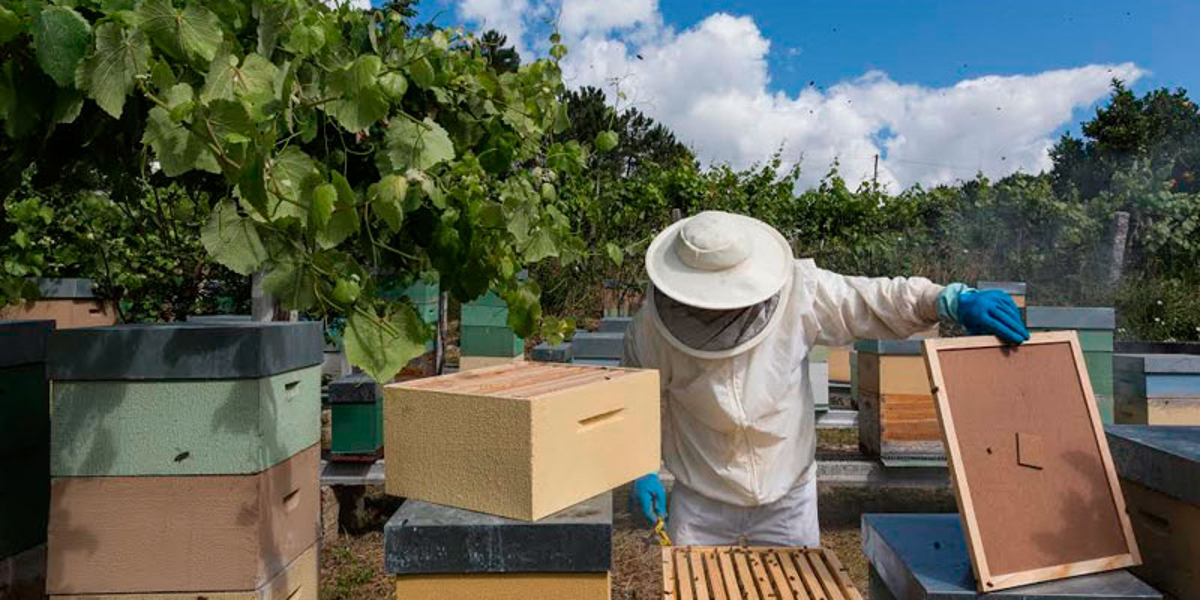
Operator: How far does the green hive box at (x=183, y=398) lie from the point of view of this shot?
Robot: about 2.27 m
Operator: How much distance separates the camera from the grey hive lid at (x=185, y=351)?
Robot: about 2.25 m
Operator: I need the depth offset of the wide-brimmed veil hat at (x=719, y=261) relative to the white hive box at (x=519, y=435), please.
Robot: about 0.97 m
